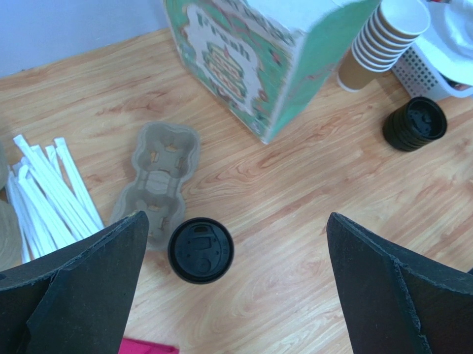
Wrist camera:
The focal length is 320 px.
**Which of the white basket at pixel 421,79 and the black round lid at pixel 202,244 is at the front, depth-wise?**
The black round lid.

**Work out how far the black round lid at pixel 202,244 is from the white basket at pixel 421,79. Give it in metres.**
Approximately 0.551 m.

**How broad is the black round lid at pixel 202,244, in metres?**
Approximately 0.086 m.

